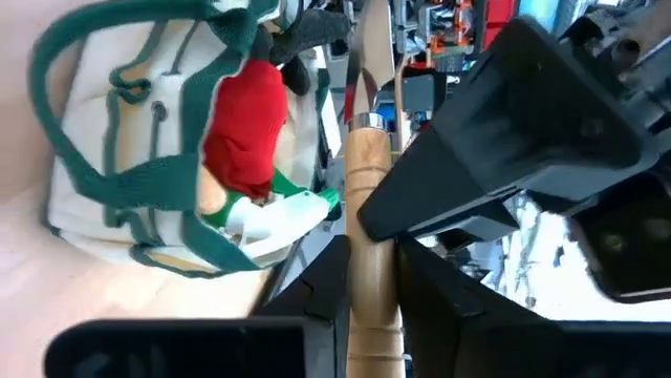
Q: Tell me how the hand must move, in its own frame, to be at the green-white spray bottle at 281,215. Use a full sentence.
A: Using the gripper's own axes, the move from the fingertips to the green-white spray bottle at 281,215 is 0.049 metres left, 0.040 metres down and 0.115 metres forward.
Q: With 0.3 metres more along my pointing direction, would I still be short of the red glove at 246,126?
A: nope
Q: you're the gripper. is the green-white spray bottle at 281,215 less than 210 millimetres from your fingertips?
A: yep
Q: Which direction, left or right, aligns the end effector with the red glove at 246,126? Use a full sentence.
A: In the photo, the red glove at 246,126 is found to the left of the gripper.
